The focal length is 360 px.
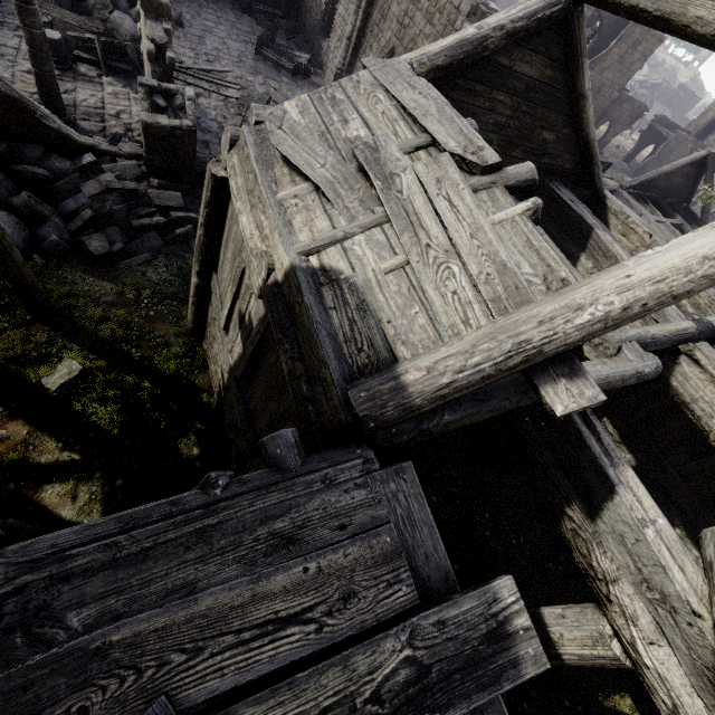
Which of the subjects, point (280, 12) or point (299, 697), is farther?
point (280, 12)

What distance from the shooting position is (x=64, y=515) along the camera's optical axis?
19.8 ft

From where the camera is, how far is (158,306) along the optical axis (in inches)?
358

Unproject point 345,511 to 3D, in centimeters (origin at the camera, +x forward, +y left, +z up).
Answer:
(242, 8, -104)

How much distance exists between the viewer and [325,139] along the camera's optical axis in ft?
14.8

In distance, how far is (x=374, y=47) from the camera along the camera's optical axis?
16844 mm

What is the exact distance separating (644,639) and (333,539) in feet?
10.6

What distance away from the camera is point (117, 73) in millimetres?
14062

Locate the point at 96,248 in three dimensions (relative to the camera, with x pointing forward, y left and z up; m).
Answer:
(9.05, 6.61, 2.76)

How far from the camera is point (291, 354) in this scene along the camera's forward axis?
3512 millimetres

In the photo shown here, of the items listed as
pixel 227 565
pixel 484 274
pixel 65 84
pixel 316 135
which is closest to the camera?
pixel 227 565

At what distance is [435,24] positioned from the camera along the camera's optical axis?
13.4m

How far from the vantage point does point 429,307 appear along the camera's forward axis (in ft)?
10.8

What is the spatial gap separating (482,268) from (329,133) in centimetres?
282

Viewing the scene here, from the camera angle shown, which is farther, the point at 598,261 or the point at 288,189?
the point at 598,261

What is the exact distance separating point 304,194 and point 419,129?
5.32 ft

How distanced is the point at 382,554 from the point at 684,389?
21.4 ft

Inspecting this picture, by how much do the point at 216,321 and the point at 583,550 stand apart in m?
6.79

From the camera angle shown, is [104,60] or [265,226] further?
[104,60]

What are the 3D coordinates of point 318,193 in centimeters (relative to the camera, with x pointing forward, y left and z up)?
(412, 44, 188)

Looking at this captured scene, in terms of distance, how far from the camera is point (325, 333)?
3.19 metres

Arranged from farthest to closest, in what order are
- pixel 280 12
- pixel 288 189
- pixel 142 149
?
1. pixel 280 12
2. pixel 142 149
3. pixel 288 189

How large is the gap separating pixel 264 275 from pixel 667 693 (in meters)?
5.47
